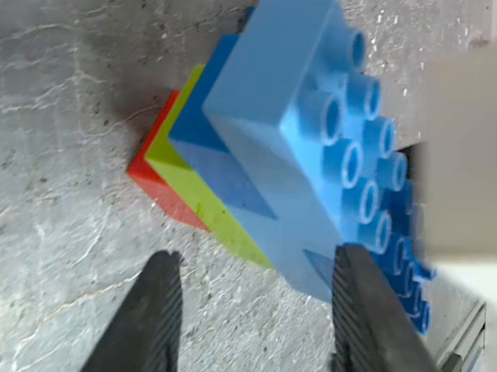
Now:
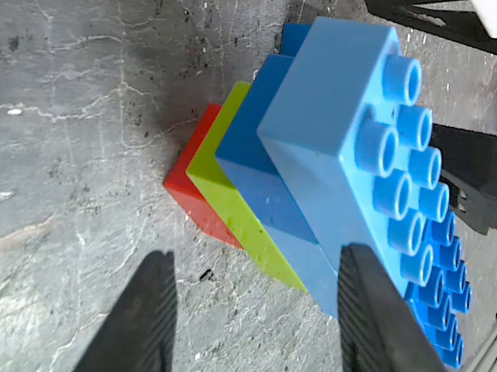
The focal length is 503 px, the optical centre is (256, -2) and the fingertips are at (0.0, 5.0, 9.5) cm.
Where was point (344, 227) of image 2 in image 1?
[298, 200]
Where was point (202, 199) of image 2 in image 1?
[165, 184]
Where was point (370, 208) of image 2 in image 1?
[320, 177]
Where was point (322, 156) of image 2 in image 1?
[266, 128]
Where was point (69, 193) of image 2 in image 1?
[25, 184]
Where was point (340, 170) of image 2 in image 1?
[283, 141]
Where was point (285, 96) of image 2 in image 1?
[231, 73]
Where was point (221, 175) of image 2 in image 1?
[177, 157]
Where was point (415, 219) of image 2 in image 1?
[366, 187]
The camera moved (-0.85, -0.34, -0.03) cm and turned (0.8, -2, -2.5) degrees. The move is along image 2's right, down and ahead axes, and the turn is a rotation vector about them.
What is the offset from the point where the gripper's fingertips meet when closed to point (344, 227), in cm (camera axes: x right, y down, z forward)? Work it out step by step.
In image 1: (298, 200)
Lens distortion: small
Without the rotation = (298, 200) rotated by (-0.8, 2, 2.5) degrees = (307, 211)
Disparity in x = 307 - 344 = -37 px
Pixels from centre = 307 - 256 = 51 px
Depth = (focal length × move right - pixels from centre × move ahead) / disparity = (503 × (-0.85) - 51 × (-0.03)) / (-37) = (-427.55 - (-1.53)) / (-37) = -426.02 / (-37) = 11.5 cm
Right of the camera ≈ 2.0 cm
Down from the camera ≈ 4.9 cm
Offset = (right, down, depth) - fingertips = (2.0, 4.9, 11.5) - (0.0, 5.0, 9.5) = (2.0, -0.1, 2.0) cm
Is that point where the fingertips would close? no
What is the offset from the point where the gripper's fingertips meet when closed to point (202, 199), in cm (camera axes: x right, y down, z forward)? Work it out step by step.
In image 1: (165, 184)
Lens distortion: small
Without the rotation = (165, 184) rotated by (-0.8, 2, 2.5) degrees = (174, 187)
Disparity in x = 174 - 202 = -28 px
Pixels from centre = 174 - 256 = -82 px
Depth = (focal length × move right - pixels from centre × move ahead) / disparity = (503 × (-0.85) - (-82) × (-0.03)) / (-28) = (-427.55 - 2.46) / (-28) = -430.01 / (-28) = 15.4 cm
Right of the camera ≈ -1.7 cm
Down from the camera ≈ 5.8 cm
Offset = (right, down, depth) - fingertips = (-1.7, 5.8, 15.4) - (0.0, 5.0, 9.5) = (-1.7, 0.8, 5.9) cm
Is that point where the fingertips would close? no
